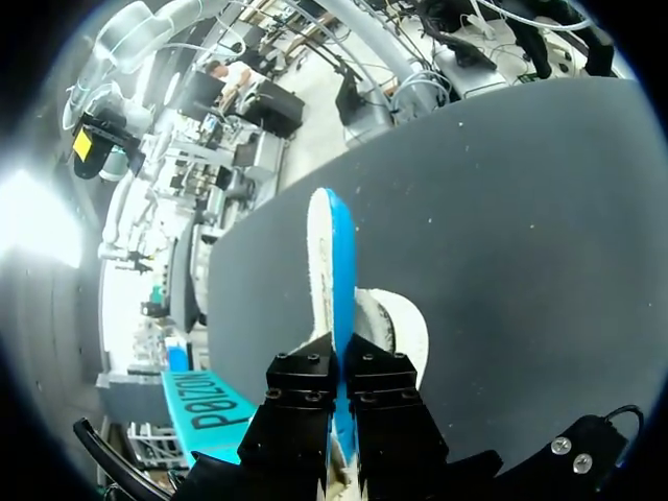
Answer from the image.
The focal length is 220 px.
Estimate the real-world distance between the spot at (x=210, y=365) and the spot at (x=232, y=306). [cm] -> About 27.8 cm.
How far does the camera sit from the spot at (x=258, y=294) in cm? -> About 33.3 cm.
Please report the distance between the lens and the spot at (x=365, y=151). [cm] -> About 22.7 cm.
